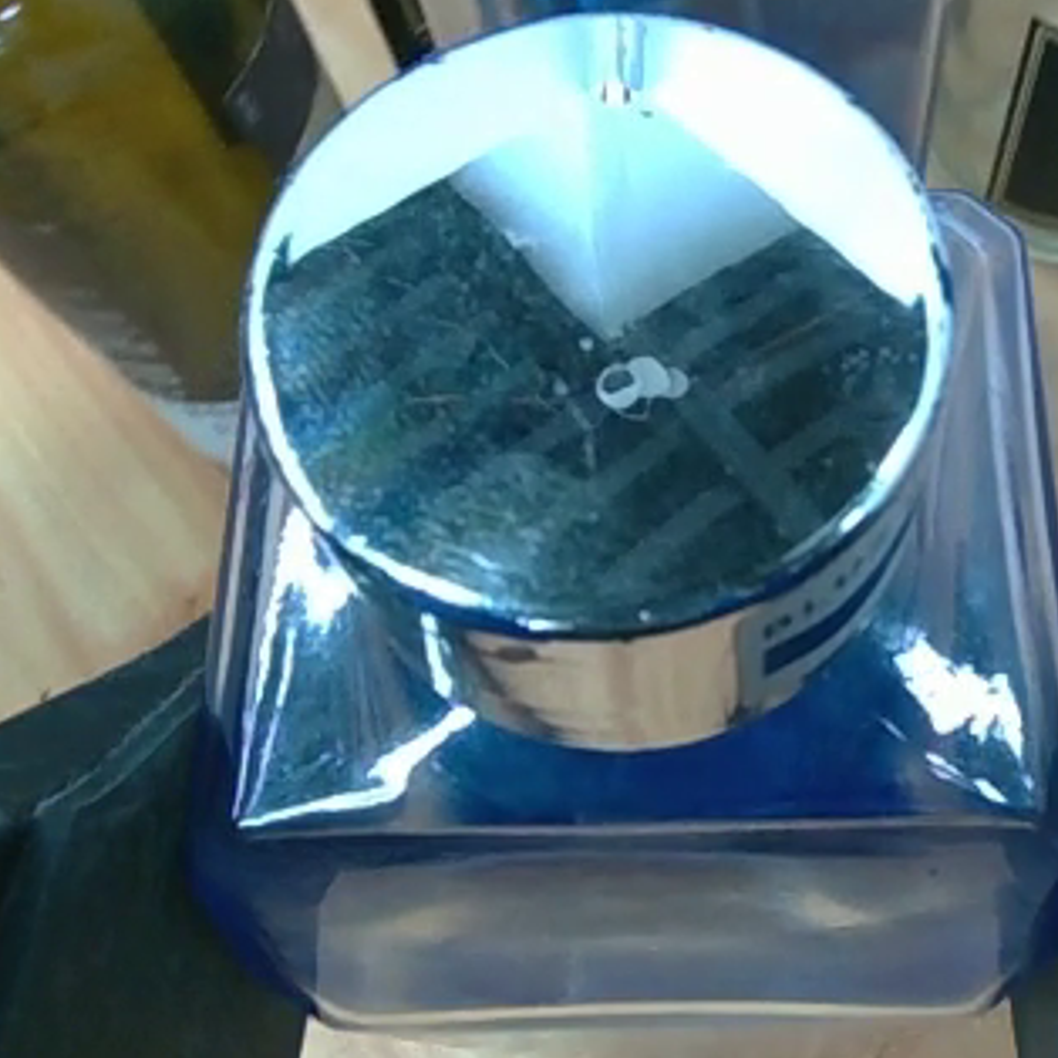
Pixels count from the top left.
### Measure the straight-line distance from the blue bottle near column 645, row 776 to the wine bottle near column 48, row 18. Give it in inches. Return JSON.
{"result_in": 7.1}

